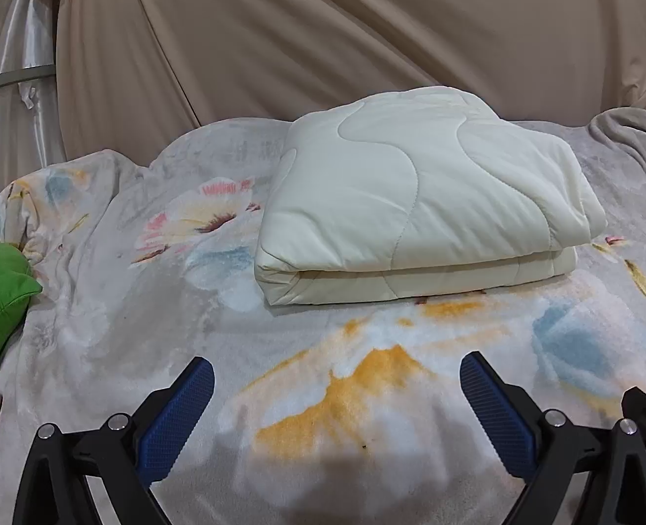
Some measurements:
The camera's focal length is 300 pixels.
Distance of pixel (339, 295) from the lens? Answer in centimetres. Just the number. 20.1
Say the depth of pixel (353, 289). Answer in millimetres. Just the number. 197
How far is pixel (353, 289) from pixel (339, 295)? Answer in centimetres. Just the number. 1.1
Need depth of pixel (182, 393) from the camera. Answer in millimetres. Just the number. 83
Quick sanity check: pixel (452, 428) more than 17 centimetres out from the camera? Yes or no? No.
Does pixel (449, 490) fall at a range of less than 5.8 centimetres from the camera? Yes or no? No.
